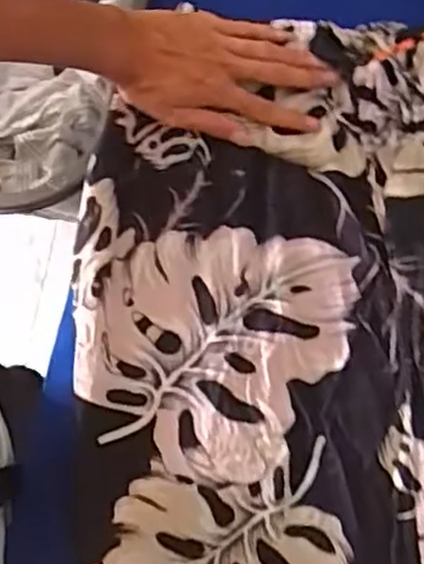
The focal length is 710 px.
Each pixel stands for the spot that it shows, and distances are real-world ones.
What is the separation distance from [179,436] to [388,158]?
258mm

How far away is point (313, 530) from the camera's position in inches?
20.22

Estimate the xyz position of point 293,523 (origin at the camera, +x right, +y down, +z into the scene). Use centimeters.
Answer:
(5.5, 16.2, 51.1)

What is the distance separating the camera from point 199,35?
52.8cm

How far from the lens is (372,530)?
514mm

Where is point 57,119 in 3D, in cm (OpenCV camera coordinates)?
(-17.3, -18.1, 77.6)

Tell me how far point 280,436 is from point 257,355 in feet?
0.189

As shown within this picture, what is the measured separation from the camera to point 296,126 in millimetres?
552

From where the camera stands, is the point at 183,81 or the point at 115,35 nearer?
the point at 115,35

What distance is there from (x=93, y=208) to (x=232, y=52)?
6.26 inches

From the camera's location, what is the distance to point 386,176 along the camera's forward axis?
53.8cm

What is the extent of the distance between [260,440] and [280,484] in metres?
0.032

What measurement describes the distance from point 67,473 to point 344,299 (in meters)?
0.233

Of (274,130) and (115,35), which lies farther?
(274,130)

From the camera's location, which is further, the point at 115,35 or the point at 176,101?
the point at 176,101

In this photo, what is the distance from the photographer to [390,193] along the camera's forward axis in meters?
0.535

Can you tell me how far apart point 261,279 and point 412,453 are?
0.528ft

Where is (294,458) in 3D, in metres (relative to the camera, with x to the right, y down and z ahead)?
(0.058, 0.121, 0.516)

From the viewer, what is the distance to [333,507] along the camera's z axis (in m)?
0.517

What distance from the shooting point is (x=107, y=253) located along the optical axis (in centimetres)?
52.0

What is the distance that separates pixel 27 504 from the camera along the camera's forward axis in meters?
0.506
